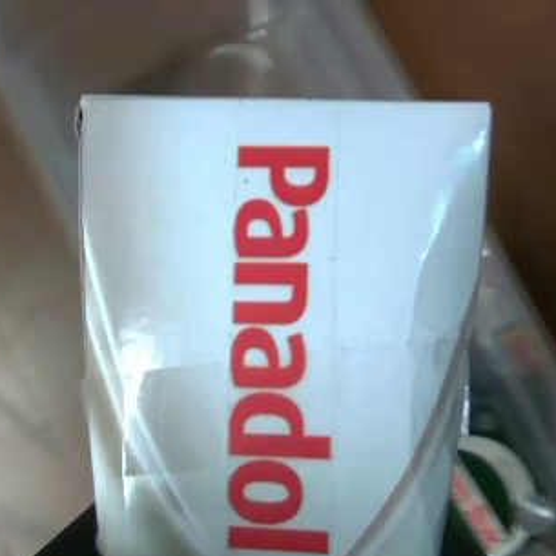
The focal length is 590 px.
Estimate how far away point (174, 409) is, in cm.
6.9
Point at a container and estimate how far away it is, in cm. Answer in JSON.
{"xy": [62, 48], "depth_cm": 31.9}
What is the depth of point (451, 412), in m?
0.07
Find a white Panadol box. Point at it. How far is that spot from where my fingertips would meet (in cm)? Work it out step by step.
Where the fingertips would meet: at (261, 543), depth: about 9.5 cm
White Panadol box: at (281, 212), depth: about 6.8 cm
Forward = object depth - fingertip depth = 6.8 - 9.5 = -2.7 cm
Right of the fingertips: about 0.2 cm
Down from the fingertips: about -4.8 cm
Total distance = sqrt(forward^2 + right^2 + down^2) = sqrt((-2.7)^2 + 0.2^2 + (-4.8)^2) = 5.5 cm
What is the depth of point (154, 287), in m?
0.07
